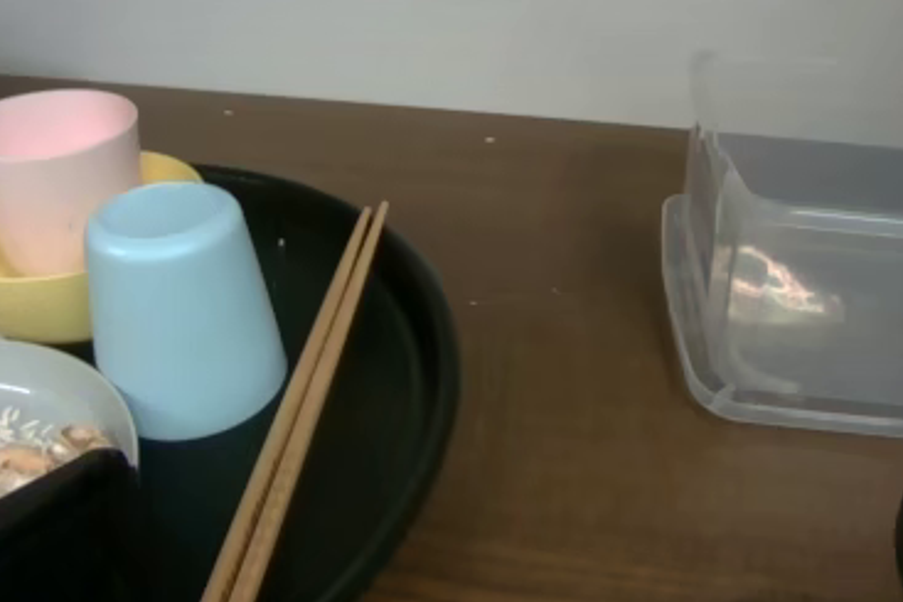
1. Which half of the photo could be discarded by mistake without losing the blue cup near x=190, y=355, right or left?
Right.
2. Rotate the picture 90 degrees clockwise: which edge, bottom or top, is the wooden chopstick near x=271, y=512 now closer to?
Top.
